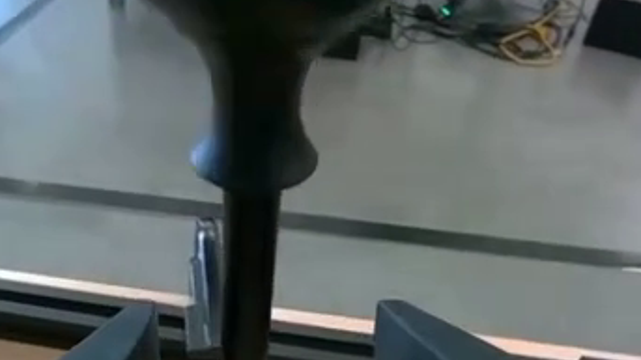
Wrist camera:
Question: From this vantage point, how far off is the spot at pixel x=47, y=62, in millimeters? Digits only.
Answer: 2285

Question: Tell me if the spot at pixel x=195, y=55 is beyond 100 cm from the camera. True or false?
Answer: True.

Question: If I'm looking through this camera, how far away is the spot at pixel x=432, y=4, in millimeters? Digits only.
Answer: 2890

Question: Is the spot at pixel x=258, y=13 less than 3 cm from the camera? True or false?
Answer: False.

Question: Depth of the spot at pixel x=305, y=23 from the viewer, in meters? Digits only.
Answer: 0.065

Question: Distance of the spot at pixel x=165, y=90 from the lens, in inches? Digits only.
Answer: 86.4

